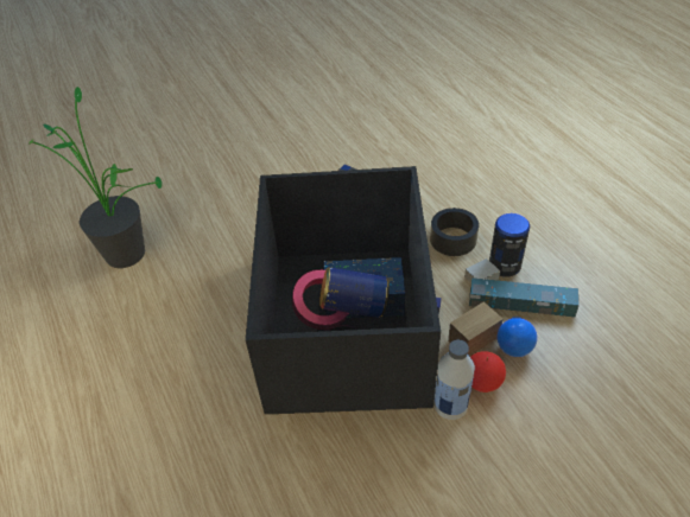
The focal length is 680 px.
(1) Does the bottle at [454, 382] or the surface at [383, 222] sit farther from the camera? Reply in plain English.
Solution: Out of the bottle at [454, 382] and the surface at [383, 222], the one further from the camera is the surface at [383, 222].
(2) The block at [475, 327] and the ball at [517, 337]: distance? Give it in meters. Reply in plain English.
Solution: The segment joining the block at [475, 327] and the ball at [517, 337] has a length of 0.08 meters.
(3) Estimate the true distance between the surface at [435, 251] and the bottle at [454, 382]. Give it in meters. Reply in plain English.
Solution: The straight-line distance between the surface at [435, 251] and the bottle at [454, 382] is 0.42 meters.
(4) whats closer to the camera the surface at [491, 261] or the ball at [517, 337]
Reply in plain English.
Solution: Of the surface at [491, 261] and the ball at [517, 337], the shallower in depth is the ball at [517, 337].
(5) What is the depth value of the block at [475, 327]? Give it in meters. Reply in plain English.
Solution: The estimated depth of the block at [475, 327] from the camera is 1.24 meters.
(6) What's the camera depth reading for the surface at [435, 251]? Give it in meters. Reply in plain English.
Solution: The camera is separated from the surface at [435, 251] by 1.45 meters.
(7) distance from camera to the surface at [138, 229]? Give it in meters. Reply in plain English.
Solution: Relative to the camera, the surface at [138, 229] sits at a depth of 1.42 meters.
